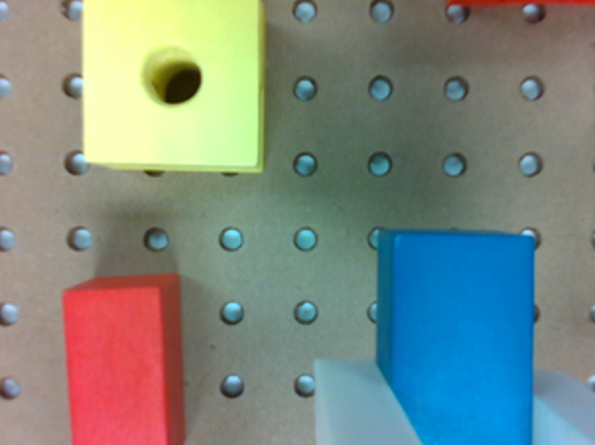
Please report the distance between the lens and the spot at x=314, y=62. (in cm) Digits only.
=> 20.2
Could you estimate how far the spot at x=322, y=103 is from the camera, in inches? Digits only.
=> 8.0
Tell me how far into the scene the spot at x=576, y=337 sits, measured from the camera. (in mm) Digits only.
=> 209
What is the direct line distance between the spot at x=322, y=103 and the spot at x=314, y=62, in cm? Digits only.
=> 1.4
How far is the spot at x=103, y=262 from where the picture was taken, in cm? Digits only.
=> 20.5
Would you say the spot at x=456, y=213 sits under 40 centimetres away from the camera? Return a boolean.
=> True
